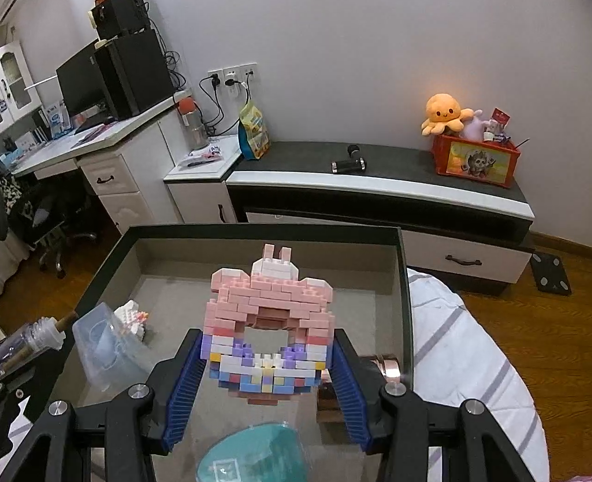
- the depth at the point at <346, 283>?
- 26.0 cm
- What's the camera depth reading for the point at <190, 263>?
- 29.1 cm
- what is distance of the point at <302, 176> to the camera
- 102.7 cm
- What's the z-distance of the point at <308, 252> from the camera?
- 26.2 cm
- From the camera, how far is the point at <328, 424>?
- 17.0 cm
- Which is farther away in this picture, the point at <82, 430> or the point at <350, 72>?
- The point at <350, 72>
- Compute the norm of the vector from the point at <350, 72> to the point at <82, 430>.
- 123.2 cm
